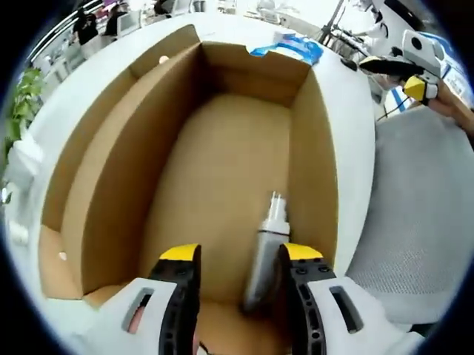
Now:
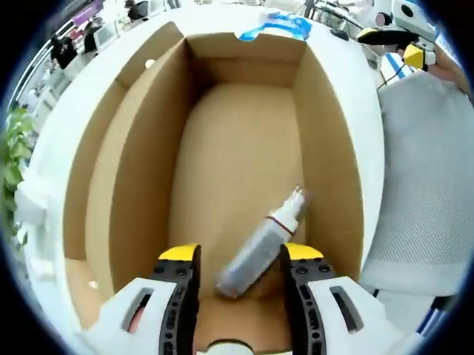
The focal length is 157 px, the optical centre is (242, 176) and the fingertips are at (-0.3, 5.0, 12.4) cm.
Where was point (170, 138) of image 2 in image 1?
[167, 134]
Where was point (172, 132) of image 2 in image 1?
[171, 128]
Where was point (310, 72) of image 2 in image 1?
[309, 95]
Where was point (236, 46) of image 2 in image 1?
[246, 60]
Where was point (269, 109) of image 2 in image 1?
[266, 124]
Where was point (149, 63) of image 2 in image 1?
[163, 59]
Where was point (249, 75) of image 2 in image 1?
[254, 88]
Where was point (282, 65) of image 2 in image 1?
[285, 84]
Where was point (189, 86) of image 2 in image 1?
[195, 88]
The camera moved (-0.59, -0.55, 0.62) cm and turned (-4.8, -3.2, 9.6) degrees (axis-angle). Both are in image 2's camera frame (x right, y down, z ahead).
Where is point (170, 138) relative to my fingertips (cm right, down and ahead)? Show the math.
In image 1: (167, 134)
Lens distortion: too large to triangulate
Depth by eye: about 15.1 cm
Right of the camera: about -7.6 cm
Down from the camera: about -4.0 cm
Offset = (right, down, depth) - fingertips = (-7.6, -4.0, 15.1) - (-0.3, 5.0, 12.4) = (-7.3, -9.0, 2.7) cm
Is that point where the fingertips would close? no
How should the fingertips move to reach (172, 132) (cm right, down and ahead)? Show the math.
In image 1: (171, 128)
Lens distortion: too large to triangulate
Depth by eye: about 15.3 cm
Right of the camera: about -7.5 cm
Down from the camera: about -4.8 cm
Offset = (right, down, depth) - fingertips = (-7.5, -4.8, 15.3) - (-0.3, 5.0, 12.4) = (-7.2, -9.8, 2.9) cm
Is that point where the fingertips would close? no
